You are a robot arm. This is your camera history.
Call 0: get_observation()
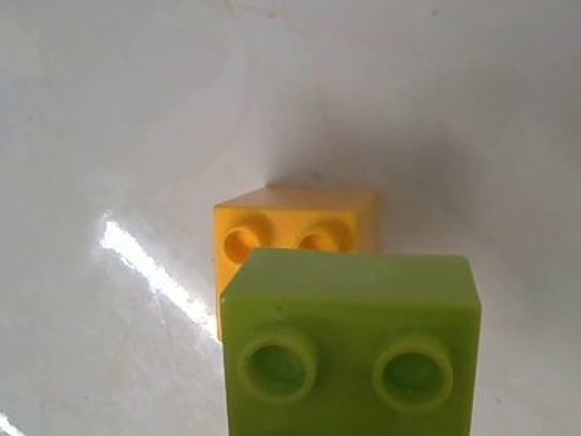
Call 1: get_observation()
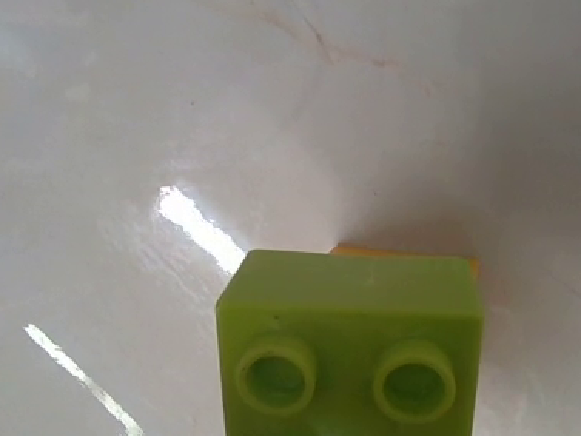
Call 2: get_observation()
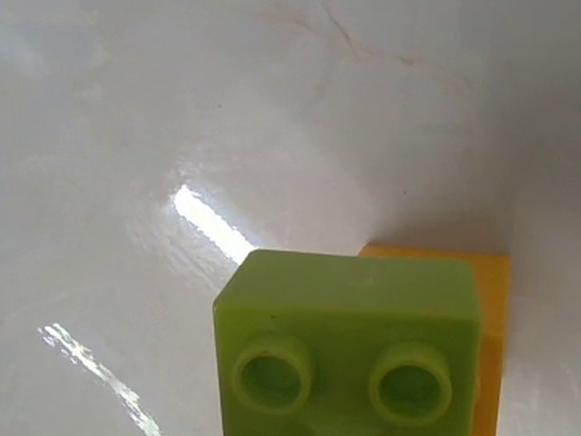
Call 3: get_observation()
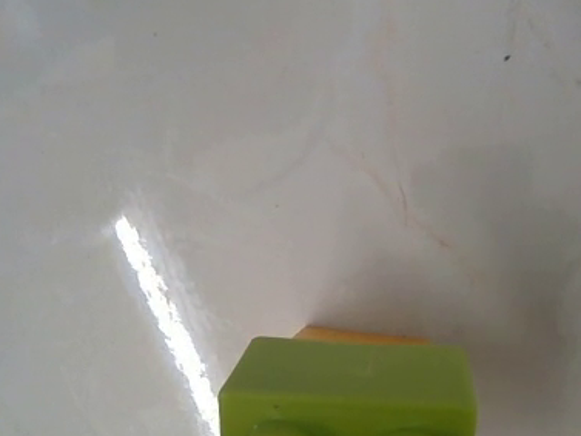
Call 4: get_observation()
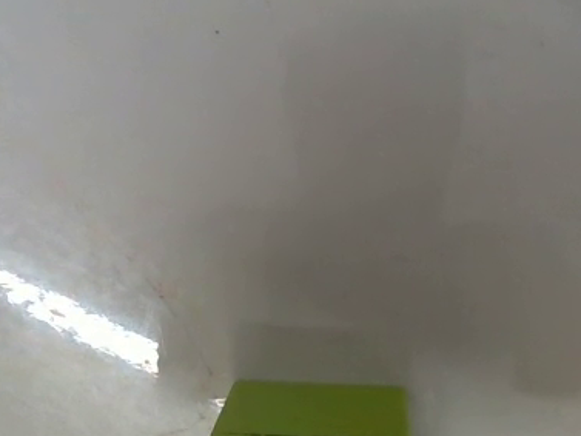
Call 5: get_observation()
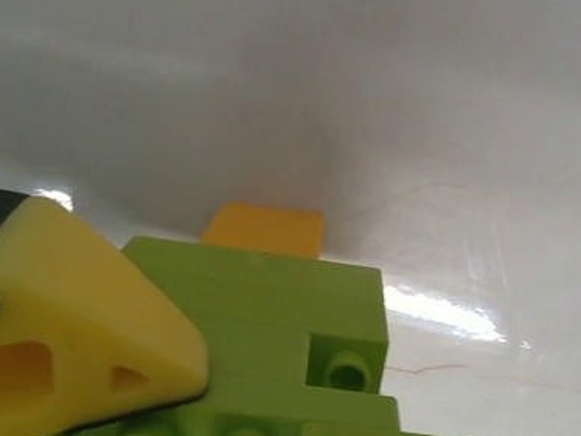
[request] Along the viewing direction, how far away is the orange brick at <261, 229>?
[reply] 17 centimetres.
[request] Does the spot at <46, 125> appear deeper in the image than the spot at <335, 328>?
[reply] Yep.
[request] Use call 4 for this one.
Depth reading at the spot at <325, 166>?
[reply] 10 centimetres.
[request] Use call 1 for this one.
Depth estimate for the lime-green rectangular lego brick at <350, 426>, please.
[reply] 7 centimetres.
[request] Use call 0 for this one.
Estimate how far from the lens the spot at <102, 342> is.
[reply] 19 centimetres.
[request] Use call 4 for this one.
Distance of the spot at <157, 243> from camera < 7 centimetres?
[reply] Nope.
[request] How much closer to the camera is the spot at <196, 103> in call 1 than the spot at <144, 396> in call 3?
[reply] 3 centimetres.
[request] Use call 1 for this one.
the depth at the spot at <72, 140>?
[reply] 15 centimetres.
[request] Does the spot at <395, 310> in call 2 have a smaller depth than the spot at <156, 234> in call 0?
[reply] Yep.
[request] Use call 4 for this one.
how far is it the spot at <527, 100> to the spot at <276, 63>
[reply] 4 centimetres.
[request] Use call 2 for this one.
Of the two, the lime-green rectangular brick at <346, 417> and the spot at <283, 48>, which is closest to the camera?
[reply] The lime-green rectangular brick at <346, 417>.
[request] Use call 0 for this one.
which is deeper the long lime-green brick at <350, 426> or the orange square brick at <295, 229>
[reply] The orange square brick.
